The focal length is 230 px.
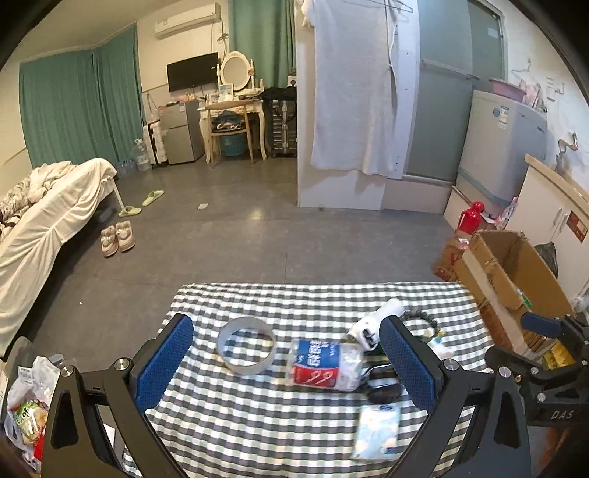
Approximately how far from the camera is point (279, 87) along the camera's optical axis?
82.84 inches

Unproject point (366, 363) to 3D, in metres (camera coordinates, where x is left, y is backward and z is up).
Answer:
(-0.114, -0.279, -0.157)

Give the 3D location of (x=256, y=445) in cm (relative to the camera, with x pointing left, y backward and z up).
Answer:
(3.4, -19.6, -23.0)

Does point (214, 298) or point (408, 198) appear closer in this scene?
point (214, 298)

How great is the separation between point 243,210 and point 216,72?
6.719 feet

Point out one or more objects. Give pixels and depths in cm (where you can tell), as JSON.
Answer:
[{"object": "tape ring", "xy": [246, 345]}, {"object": "checked table", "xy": [258, 423], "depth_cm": 22.2}, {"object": "plastic bottle", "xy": [324, 364], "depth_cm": 23.1}]

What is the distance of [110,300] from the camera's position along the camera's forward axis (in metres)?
0.984

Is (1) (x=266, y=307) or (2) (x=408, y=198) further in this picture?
(2) (x=408, y=198)

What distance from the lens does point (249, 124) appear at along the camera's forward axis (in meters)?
2.162

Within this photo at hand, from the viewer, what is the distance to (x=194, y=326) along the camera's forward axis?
32.4cm

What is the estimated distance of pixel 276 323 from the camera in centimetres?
33.5

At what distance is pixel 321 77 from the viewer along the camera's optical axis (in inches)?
37.36

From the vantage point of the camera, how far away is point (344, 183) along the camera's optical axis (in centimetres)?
143.0

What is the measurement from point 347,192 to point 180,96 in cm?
259.5

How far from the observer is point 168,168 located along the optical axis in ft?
8.310

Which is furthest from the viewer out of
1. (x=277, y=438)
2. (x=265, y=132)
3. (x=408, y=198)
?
(x=265, y=132)

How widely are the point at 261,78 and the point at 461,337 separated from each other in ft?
9.615

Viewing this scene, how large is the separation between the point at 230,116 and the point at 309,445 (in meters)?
2.567
